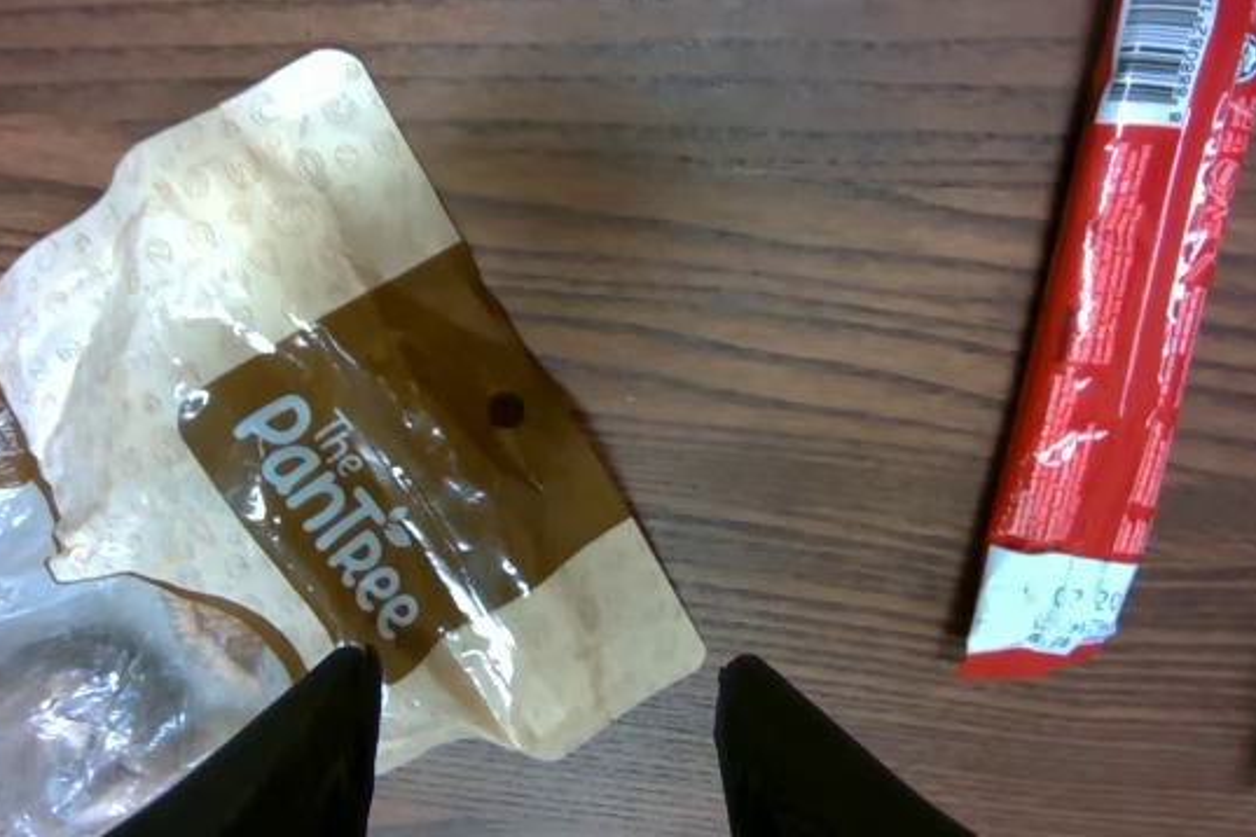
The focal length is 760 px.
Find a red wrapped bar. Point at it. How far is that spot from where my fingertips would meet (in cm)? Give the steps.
Where the fingertips would meet: at (553, 691), depth ~ 9.5 cm
Red wrapped bar: at (1114, 347), depth ~ 14.2 cm
Forward = object depth - fingertip depth = 14.2 - 9.5 = 4.7 cm
Right of the fingertips ~ 10.6 cm
Down from the fingertips ~ -4.7 cm
Total distance = sqrt(forward**2 + right**2 + down**2) = sqrt(4.7**2 + 10.6**2 + (-4.7)**2) = 12.5 cm
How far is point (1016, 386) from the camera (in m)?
0.156
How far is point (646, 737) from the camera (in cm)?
18.5
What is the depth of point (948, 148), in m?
0.144
